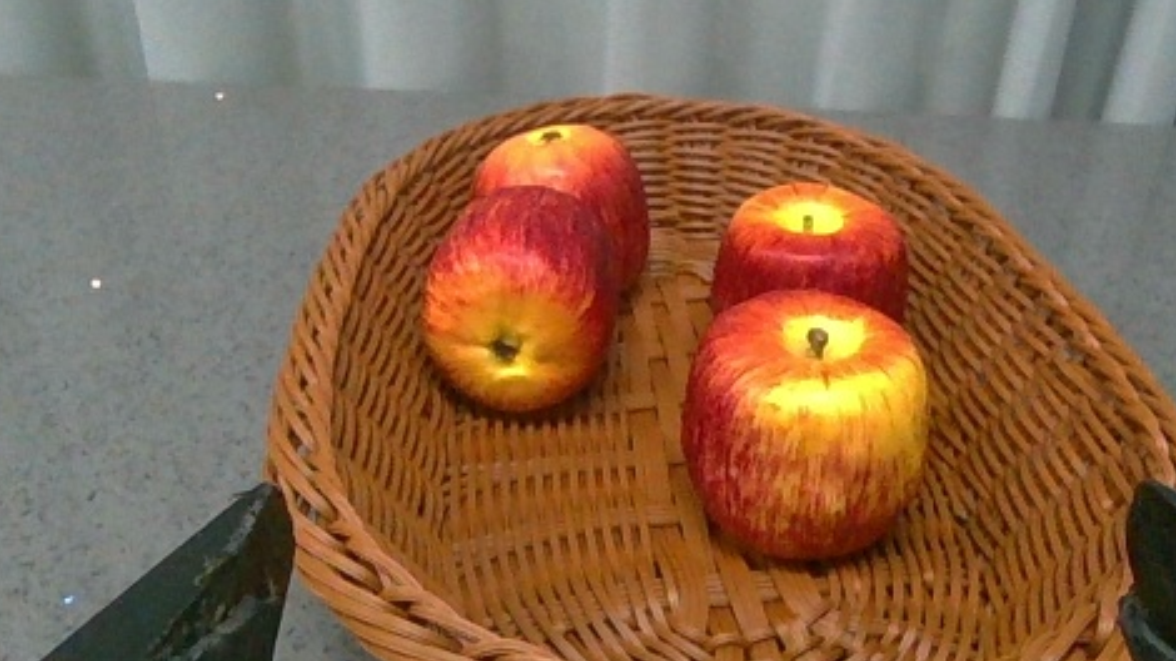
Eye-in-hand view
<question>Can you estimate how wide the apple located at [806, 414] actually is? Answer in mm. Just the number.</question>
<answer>65</answer>
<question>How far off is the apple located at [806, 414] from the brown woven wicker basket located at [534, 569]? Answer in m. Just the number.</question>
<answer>0.087</answer>
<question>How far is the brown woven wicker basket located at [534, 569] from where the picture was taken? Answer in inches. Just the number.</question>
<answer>10.9</answer>
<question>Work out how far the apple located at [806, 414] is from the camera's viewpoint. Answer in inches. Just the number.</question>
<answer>10.0</answer>
